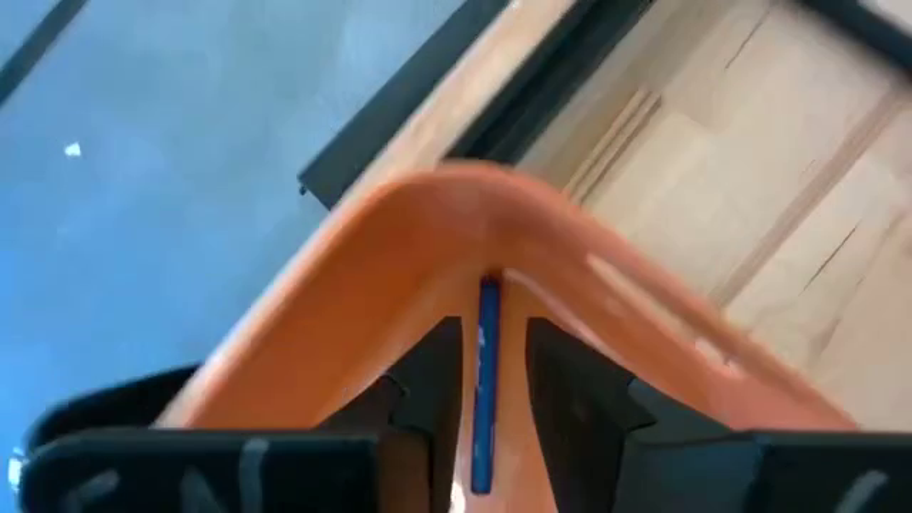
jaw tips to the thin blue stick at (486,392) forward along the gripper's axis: 4.9 cm
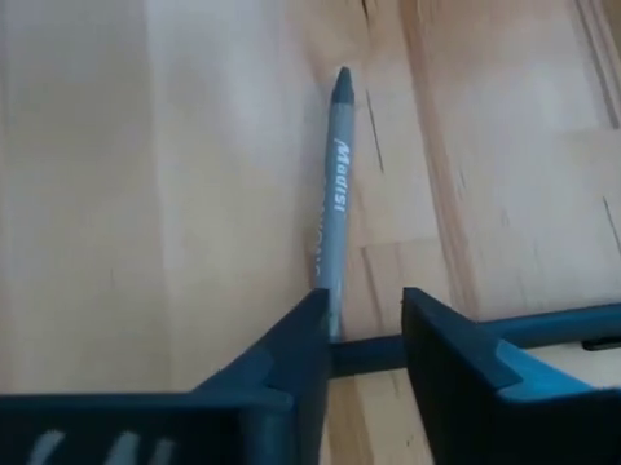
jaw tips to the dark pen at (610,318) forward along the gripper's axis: 1.6 cm
